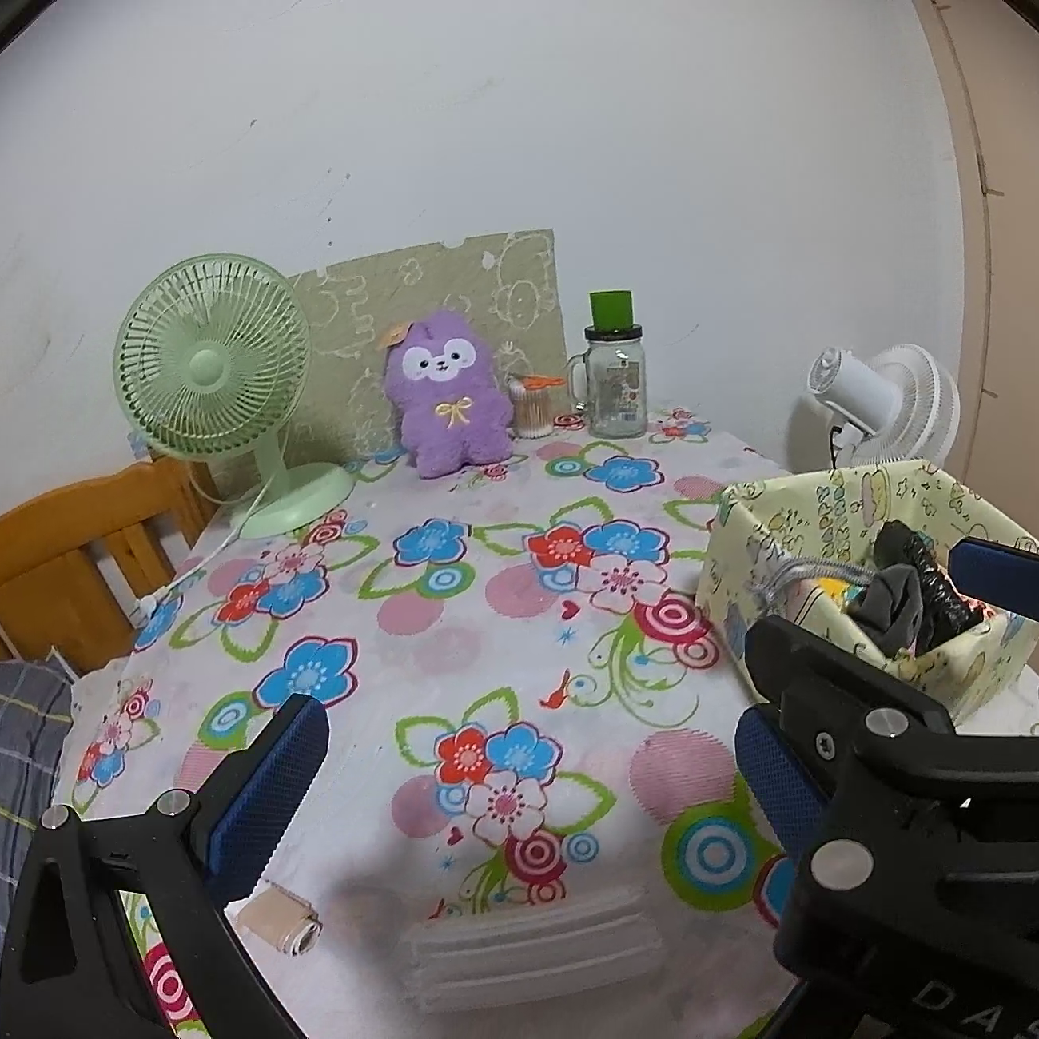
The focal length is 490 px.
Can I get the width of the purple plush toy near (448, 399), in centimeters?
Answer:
12.3 cm
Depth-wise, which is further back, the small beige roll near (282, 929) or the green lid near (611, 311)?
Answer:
the green lid
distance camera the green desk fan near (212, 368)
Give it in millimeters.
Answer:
367 mm
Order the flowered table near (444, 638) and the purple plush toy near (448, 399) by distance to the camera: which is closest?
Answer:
the flowered table
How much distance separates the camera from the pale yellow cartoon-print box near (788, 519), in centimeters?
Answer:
27.5 cm
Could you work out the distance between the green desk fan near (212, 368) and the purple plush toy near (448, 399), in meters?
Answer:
0.275 m
